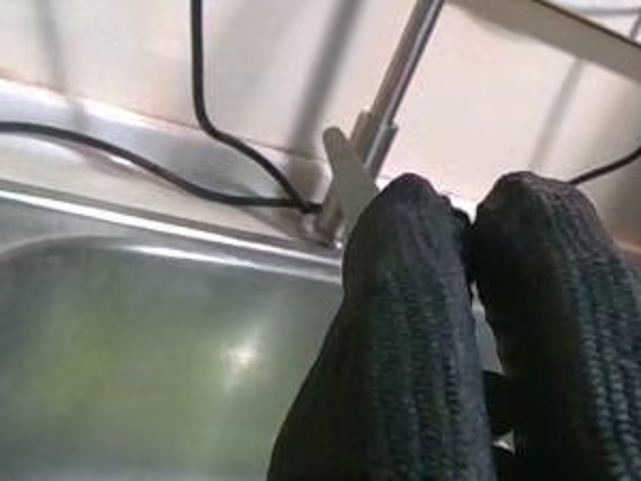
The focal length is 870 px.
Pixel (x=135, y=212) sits 49.4 centimetres from the camera.
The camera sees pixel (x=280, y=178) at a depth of 56.9 centimetres.
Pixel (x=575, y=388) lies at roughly 6.5 centimetres from the camera.
